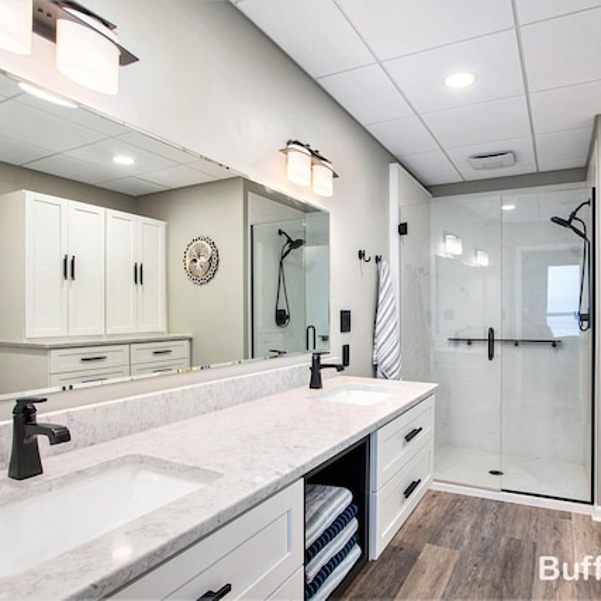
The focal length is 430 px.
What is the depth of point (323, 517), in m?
1.38
